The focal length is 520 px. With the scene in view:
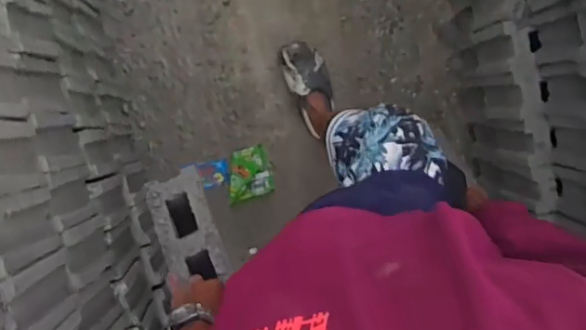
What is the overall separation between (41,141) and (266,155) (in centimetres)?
69.0

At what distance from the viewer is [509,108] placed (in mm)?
1064

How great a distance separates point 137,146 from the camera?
1453 mm

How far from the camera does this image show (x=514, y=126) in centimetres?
105.7

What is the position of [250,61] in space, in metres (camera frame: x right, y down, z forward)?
(-0.115, -0.282, 1.439)

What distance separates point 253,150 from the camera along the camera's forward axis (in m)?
1.444

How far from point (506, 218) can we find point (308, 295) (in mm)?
377

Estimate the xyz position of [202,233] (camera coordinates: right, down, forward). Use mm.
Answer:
(-155, 118, 903)

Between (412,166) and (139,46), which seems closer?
(412,166)

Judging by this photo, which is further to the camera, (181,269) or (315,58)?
(315,58)

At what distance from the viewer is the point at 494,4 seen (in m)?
1.029

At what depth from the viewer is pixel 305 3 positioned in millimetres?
1442

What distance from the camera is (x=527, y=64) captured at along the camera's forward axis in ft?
3.318

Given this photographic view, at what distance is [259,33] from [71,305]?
0.886m

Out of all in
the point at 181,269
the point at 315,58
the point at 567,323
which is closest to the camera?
the point at 567,323

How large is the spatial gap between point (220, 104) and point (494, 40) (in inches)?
28.83

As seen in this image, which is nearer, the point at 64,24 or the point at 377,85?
the point at 64,24

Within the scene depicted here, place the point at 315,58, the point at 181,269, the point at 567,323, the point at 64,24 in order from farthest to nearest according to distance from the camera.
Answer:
1. the point at 315,58
2. the point at 64,24
3. the point at 181,269
4. the point at 567,323

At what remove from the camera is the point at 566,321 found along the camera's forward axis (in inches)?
10.82

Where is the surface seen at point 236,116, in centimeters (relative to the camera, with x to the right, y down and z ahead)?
(-15.4, -13.3, 145.0)

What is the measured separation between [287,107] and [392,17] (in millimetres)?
385

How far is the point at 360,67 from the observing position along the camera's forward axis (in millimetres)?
1466

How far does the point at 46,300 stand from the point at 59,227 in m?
0.134
